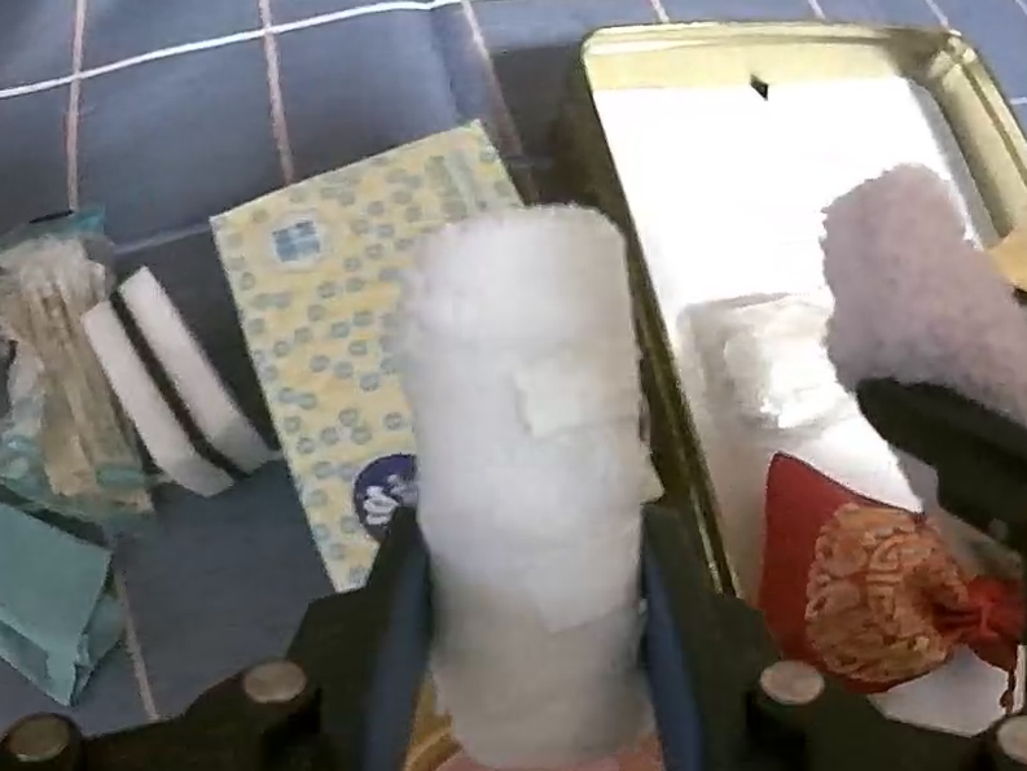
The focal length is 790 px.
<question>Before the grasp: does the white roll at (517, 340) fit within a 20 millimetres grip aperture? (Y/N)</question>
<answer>N.</answer>
